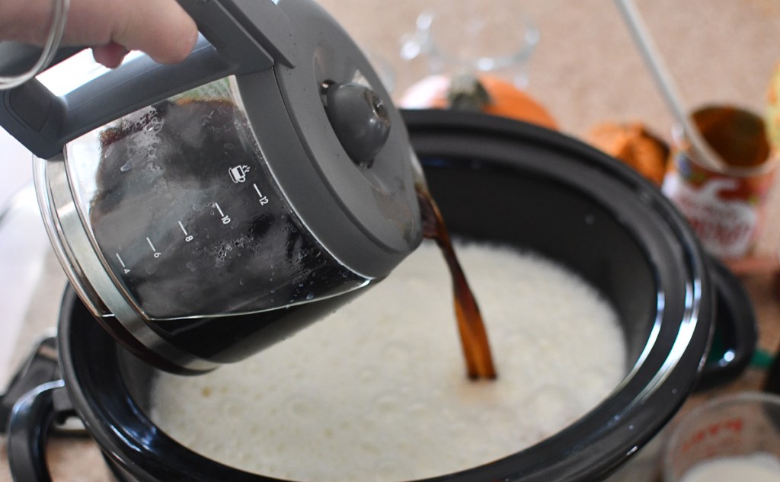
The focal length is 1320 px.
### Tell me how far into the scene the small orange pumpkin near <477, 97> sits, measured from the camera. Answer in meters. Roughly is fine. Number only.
0.97

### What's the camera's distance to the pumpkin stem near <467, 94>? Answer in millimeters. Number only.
970

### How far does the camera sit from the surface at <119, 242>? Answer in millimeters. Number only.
626

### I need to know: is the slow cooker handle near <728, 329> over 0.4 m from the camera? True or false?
true

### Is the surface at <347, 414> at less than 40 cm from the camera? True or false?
false

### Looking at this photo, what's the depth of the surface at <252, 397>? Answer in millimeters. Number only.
774

